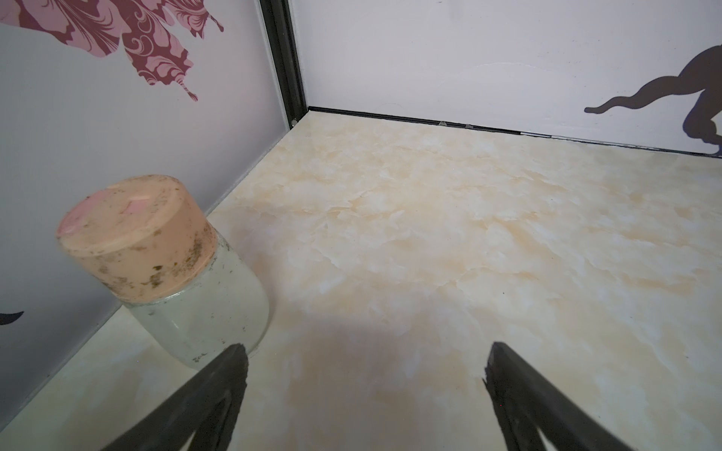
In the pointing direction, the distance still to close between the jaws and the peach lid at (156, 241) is 3.1 cm.
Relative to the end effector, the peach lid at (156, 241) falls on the left.
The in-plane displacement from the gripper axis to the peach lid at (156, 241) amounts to 9.0 cm to the left and 2.9 cm up.
